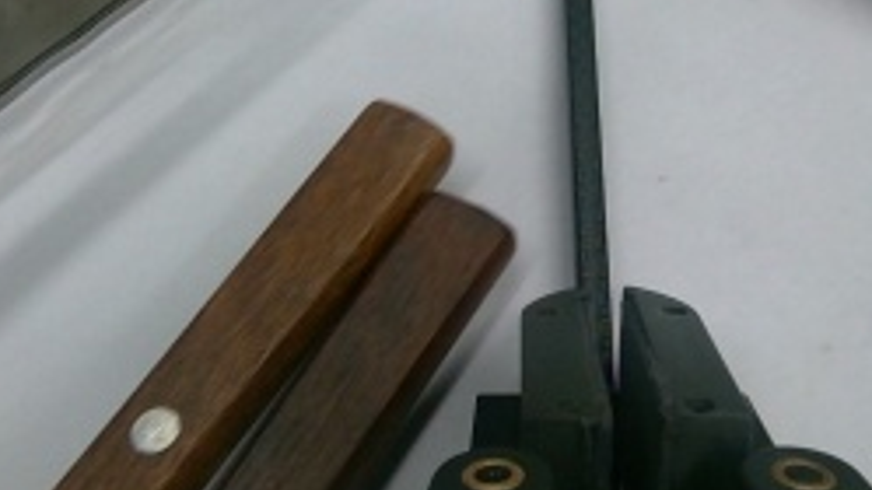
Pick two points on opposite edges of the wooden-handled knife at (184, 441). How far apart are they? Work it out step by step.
True size ≈ 1.5 cm
Opposite edges: (131, 398), (215, 467)
Size in the image = √((215 − 131)² + (467 − 398)²) = 109 px
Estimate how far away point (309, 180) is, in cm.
11.7
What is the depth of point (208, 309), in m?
0.11
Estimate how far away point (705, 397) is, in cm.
7.8
